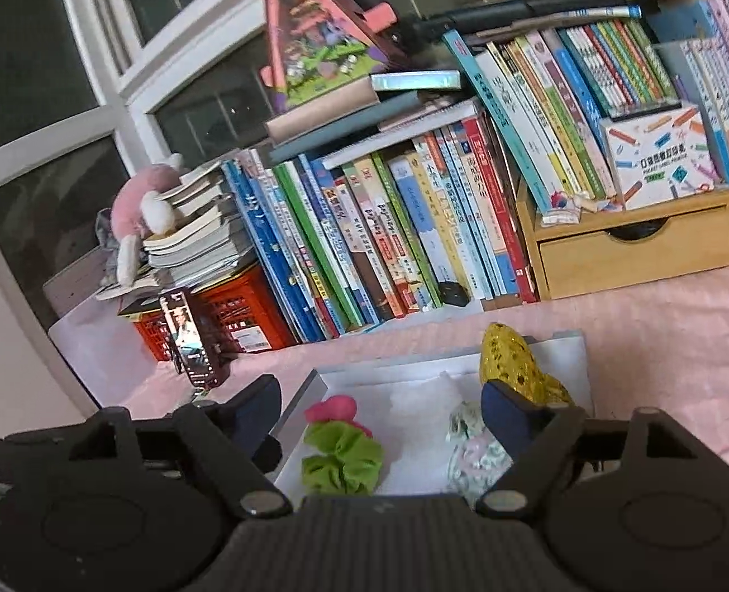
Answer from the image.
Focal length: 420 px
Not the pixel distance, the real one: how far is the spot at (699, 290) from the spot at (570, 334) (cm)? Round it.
They're about 16 cm apart.
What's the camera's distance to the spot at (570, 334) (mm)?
Looks like 349 mm.
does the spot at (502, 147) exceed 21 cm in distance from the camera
Yes.
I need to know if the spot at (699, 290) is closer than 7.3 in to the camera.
No.
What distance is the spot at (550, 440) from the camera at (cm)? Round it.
About 8 cm from the camera.
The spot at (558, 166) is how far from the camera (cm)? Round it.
I'd say 43 cm.
